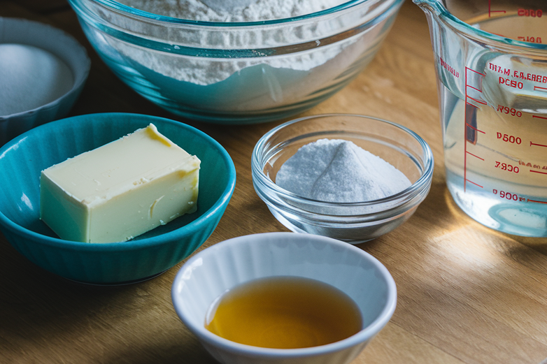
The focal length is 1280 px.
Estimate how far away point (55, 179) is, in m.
0.704
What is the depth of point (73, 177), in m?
0.708
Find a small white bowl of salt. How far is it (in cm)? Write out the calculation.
Location: (342, 175)
Endpoints: (253, 172), (431, 178)
Size in the image = √((431 - 253)² + (178 - 172)²) = 178 px
Actual size ≈ 10.2 cm
Depth = focal length × actual size / size in the image = 1280 × 10.2 / 178 = 73.3 cm
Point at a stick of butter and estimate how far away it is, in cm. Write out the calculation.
Location: (119, 188)
Endpoints: (40, 211), (199, 166)
Size in the image = √((199 - 40)² + (211 - 166)²) = 165 px
Actual size ≈ 9.2 cm
Depth = focal length × actual size / size in the image = 1280 × 9.2 / 165 = 71.4 cm
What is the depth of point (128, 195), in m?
0.703
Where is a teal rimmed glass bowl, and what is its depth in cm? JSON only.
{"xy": [242, 47], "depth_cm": 76.8}
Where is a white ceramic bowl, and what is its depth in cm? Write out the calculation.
Location: (284, 263)
Endpoints: (172, 295), (396, 301)
Size in the image = √((396 - 172)² + (301 - 295)²) = 224 px
Actual size ≈ 11.6 cm
Depth = focal length × actual size / size in the image = 1280 × 11.6 / 224 = 66.3 cm
